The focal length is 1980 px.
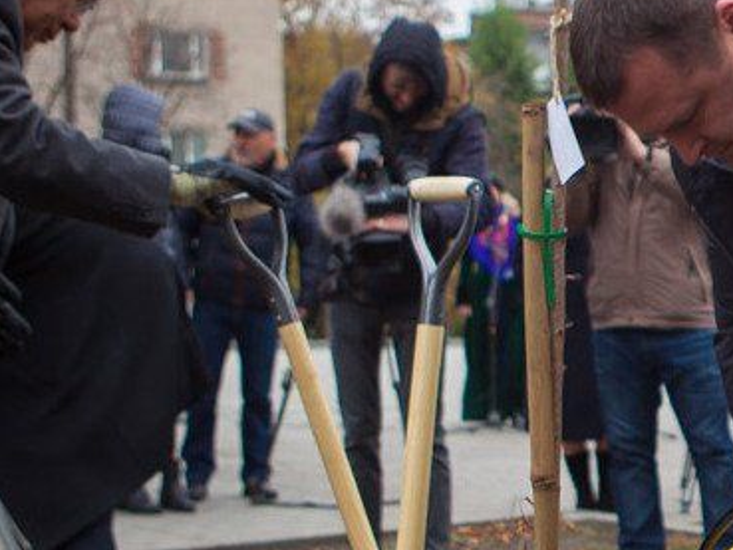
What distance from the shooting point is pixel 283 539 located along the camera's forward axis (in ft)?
24.3

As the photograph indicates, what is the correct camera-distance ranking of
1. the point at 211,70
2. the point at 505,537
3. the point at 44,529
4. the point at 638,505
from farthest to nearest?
1. the point at 211,70
2. the point at 505,537
3. the point at 638,505
4. the point at 44,529

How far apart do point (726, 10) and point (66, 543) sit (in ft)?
8.21

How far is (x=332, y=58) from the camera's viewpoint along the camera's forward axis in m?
44.3

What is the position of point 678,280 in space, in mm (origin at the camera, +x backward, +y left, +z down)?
(-6119, -968, 18)

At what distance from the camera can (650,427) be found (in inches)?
246

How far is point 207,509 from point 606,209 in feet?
9.56

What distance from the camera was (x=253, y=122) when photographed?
8.82 meters

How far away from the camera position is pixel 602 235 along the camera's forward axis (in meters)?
6.35

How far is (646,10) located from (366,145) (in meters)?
3.50

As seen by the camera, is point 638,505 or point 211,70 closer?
point 638,505

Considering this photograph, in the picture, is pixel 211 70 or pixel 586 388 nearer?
pixel 586 388

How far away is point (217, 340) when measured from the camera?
28.7 ft

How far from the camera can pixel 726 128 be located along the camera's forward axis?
104 inches

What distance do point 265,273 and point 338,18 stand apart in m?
40.4

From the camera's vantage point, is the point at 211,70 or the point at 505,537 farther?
the point at 211,70

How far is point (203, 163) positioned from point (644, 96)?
1.57m

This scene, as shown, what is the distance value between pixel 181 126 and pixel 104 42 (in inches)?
714

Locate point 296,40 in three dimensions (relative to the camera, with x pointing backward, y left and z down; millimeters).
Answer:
(-45829, 1591, -5386)

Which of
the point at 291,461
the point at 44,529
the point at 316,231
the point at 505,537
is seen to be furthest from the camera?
the point at 291,461

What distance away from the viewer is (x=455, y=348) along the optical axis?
23.5 m

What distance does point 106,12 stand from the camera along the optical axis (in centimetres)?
2021

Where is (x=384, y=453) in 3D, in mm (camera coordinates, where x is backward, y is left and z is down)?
(-10728, -97, 965)
